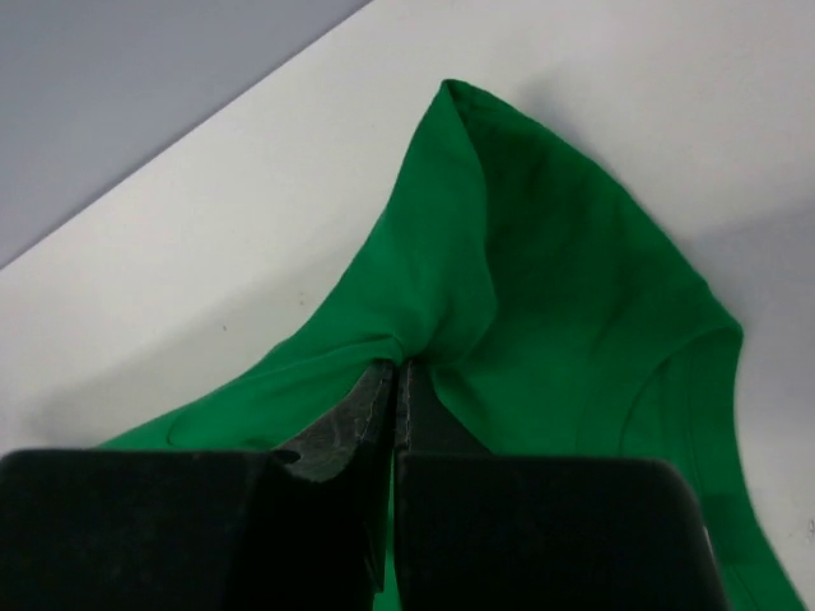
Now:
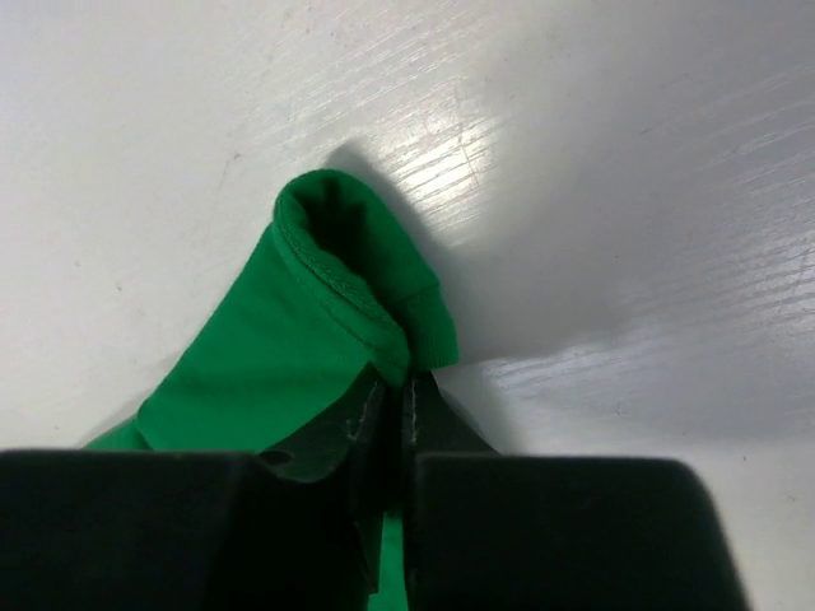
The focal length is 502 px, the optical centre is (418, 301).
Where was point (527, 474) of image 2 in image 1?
on the gripper
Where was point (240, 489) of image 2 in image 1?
on the gripper
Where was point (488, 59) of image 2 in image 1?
[768, 172]
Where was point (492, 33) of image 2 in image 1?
[773, 160]
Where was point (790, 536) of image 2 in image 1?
out of view
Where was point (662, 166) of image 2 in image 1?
out of view
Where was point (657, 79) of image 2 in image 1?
out of view
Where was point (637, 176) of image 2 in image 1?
out of view
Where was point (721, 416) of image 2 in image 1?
out of view
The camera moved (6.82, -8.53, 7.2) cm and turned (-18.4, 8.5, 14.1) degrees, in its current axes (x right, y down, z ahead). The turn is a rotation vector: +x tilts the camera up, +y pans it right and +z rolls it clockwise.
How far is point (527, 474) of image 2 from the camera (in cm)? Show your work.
Match in image 1: it moves with the camera, so can't triangulate
Depth ≈ 3.3 cm
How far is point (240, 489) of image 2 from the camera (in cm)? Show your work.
Match in image 1: it moves with the camera, so can't triangulate
Depth ≈ 3.3 cm
